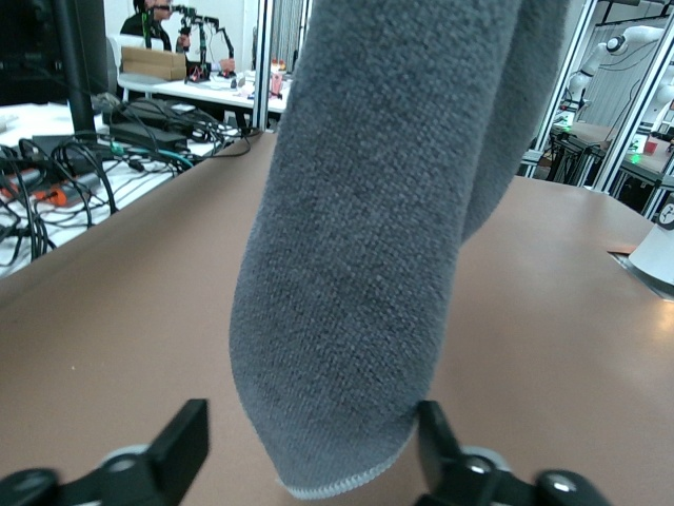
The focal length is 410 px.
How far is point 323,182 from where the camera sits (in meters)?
0.123

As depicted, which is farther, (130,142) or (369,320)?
(130,142)

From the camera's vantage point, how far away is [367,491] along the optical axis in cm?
30.3

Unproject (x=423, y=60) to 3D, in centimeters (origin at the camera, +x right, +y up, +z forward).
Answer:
(2.3, 5.4, 11.1)

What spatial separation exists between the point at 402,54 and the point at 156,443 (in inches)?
5.17

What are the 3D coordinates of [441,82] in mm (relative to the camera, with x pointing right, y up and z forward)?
(28, 48, 112)

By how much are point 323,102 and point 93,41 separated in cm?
115.3

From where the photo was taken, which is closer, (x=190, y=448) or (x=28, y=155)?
(x=190, y=448)

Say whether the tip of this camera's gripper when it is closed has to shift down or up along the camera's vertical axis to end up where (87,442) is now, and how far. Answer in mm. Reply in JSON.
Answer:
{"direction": "down", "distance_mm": 76}

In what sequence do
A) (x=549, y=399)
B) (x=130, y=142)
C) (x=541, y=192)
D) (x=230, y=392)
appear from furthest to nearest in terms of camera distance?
(x=541, y=192), (x=130, y=142), (x=549, y=399), (x=230, y=392)

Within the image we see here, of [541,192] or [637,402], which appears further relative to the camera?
[541,192]

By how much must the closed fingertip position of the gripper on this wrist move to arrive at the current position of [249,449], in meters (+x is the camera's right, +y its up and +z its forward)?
(-0.061, -0.089, 0.155)

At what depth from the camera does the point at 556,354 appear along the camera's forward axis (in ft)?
1.612

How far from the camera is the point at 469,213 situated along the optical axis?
5.90 inches

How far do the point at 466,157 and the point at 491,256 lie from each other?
2.094ft

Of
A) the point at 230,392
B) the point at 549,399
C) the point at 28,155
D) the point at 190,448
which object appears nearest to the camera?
the point at 190,448

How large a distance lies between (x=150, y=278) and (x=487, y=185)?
0.460 meters

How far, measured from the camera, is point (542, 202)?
1065mm

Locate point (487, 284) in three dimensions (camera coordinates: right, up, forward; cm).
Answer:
(22.5, -4.1, 62.6)

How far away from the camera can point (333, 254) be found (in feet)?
0.420

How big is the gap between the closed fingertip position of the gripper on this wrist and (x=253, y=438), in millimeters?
195

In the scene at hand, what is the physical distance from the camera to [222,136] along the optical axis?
1.251 metres

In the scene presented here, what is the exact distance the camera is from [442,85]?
0.370 ft

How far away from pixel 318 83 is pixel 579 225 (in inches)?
39.75

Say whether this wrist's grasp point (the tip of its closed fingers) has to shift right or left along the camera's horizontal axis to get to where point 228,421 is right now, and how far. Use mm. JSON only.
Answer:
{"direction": "left", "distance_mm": 83}

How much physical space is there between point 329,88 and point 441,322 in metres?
0.082

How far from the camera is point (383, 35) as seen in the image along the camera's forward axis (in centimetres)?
10.9
